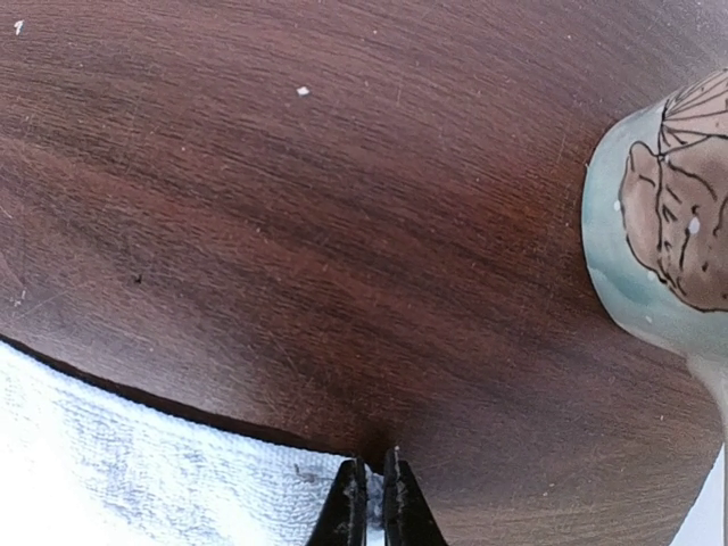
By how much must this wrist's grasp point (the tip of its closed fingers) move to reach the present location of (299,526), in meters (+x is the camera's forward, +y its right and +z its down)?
(0.000, -0.022, 0.018)

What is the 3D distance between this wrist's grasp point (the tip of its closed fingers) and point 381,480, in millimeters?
3

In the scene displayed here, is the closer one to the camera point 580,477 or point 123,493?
point 123,493

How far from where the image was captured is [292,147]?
0.285 feet

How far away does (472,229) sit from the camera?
0.307 ft

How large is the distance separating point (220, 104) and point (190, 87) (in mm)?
10

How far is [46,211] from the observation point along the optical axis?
79 millimetres

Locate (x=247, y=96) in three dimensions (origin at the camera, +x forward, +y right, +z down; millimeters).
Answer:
(85, -30, -43)

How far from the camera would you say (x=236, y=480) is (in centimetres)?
8.9

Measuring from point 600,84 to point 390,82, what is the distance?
0.07m

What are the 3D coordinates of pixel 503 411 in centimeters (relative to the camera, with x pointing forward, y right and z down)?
(9.8, 3.7, 3.9)

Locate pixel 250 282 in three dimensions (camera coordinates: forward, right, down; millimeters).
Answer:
(88, -28, 3)

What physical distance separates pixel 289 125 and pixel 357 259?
0.04 m

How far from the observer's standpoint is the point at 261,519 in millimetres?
90

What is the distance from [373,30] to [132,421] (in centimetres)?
12.1

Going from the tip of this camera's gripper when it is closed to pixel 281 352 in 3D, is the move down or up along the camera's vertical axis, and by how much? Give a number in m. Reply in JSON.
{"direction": "up", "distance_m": 0.035}

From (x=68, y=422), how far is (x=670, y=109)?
17.6cm

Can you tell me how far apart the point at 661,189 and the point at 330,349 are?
0.08 m

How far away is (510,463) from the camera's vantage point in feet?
0.33

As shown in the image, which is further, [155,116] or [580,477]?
[580,477]

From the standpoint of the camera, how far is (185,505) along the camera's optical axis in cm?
8.7

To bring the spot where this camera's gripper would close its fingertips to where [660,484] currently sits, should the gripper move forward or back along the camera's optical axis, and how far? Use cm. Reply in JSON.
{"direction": "forward", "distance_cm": 2.0}

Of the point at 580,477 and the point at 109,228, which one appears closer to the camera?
the point at 109,228

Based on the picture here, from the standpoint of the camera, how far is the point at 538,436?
0.330ft

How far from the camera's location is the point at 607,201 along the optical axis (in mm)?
84
